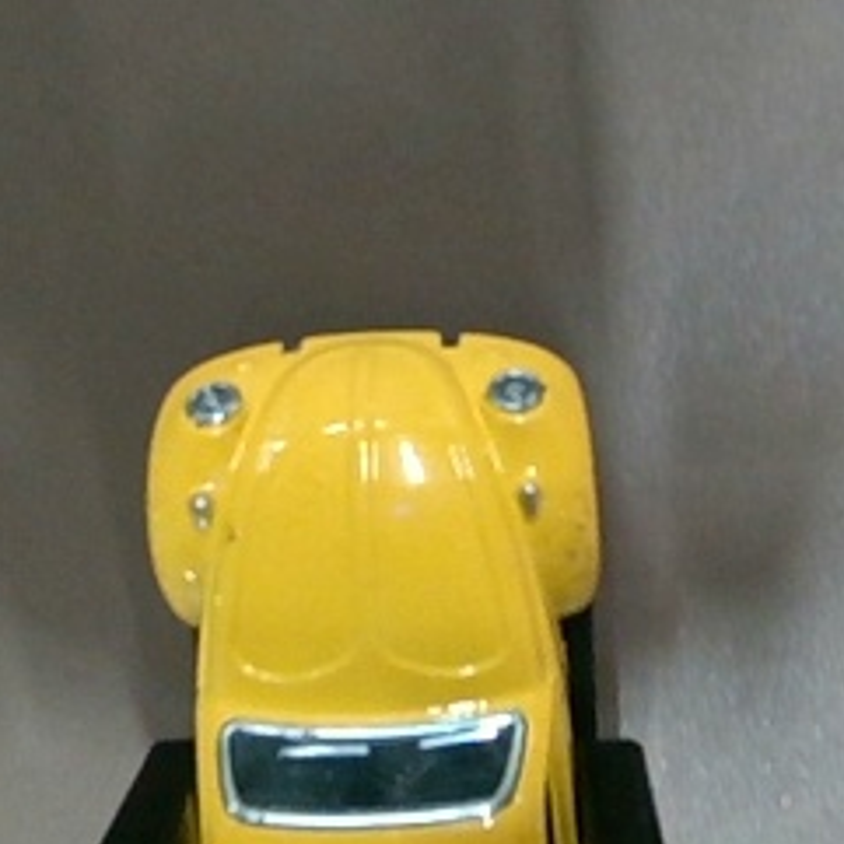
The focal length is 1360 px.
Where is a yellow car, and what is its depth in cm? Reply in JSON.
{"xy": [365, 499], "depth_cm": 12.8}
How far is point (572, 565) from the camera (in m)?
0.14
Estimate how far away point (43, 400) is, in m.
0.15
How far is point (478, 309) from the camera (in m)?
0.15
